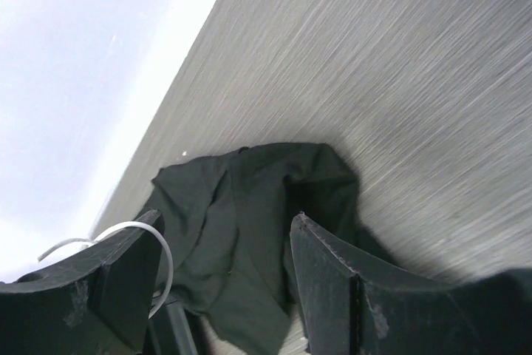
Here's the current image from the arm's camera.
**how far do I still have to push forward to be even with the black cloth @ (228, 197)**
12.6 cm

